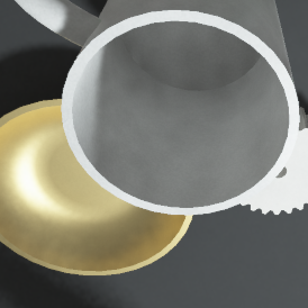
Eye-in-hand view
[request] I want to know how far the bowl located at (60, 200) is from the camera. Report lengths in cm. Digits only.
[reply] 30.0
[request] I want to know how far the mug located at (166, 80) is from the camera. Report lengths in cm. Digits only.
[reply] 25.6
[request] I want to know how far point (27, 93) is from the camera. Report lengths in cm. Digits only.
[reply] 27.3
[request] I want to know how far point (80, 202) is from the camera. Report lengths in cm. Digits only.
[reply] 30.0
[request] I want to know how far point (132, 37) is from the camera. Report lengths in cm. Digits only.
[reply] 24.7
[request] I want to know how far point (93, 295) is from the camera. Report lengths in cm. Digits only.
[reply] 34.2
